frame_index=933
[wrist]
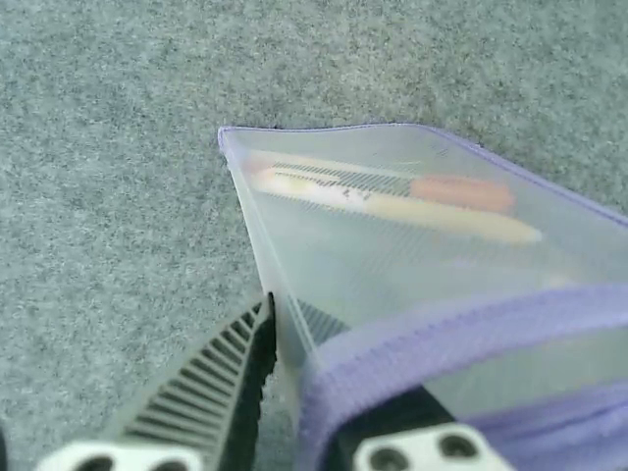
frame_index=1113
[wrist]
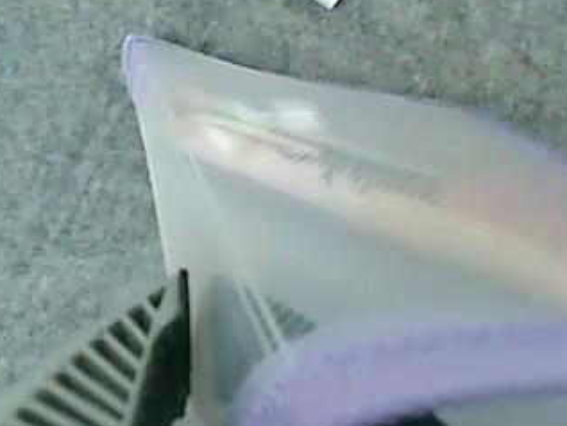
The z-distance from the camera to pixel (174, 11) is 11.5 in.
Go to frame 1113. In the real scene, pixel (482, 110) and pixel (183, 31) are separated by 4.6 in, point to point.
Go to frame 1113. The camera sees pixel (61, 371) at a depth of 4.2 in.
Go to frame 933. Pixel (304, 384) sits 4.0 in from the camera.
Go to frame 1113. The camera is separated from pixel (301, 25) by 11.9 in.
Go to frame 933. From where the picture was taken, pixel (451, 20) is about 11.5 in away.
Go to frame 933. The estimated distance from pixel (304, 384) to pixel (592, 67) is 12.5 in.
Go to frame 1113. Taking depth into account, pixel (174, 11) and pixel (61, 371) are 8.2 in apart.
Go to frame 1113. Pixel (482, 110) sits 12.3 in from the camera.
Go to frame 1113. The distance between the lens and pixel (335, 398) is 3.8 in.
